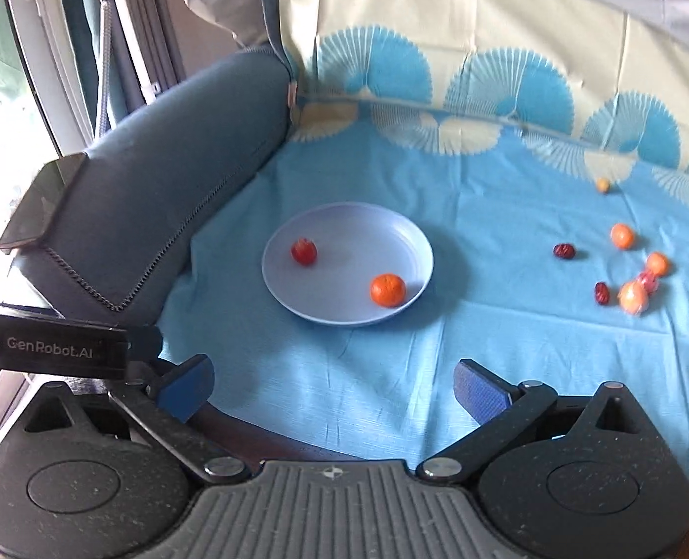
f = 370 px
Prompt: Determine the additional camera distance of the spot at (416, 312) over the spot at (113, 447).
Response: 34.0 centimetres

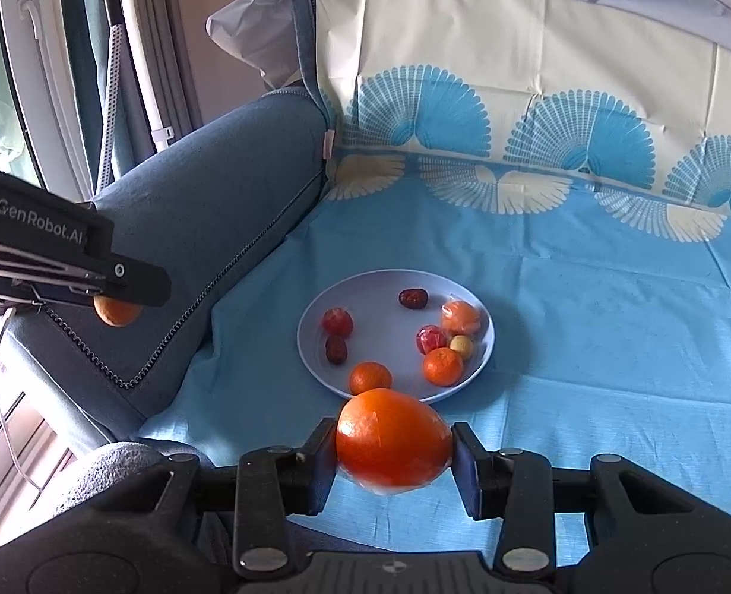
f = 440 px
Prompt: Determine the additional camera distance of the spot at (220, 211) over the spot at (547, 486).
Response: 45.1 centimetres

